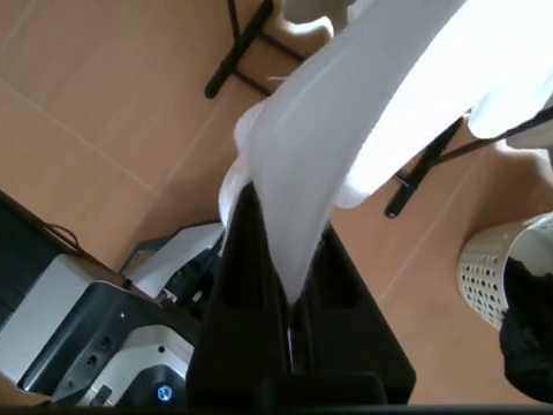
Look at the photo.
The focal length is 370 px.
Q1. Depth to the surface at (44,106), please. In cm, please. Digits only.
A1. 134.8

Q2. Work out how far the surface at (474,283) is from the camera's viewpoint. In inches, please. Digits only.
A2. 44.3

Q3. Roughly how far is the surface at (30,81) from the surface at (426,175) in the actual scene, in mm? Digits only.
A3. 1497

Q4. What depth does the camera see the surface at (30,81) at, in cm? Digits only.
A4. 135.4

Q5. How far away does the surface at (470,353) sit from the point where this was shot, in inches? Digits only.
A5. 50.5

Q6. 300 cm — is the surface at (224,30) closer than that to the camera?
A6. Yes.

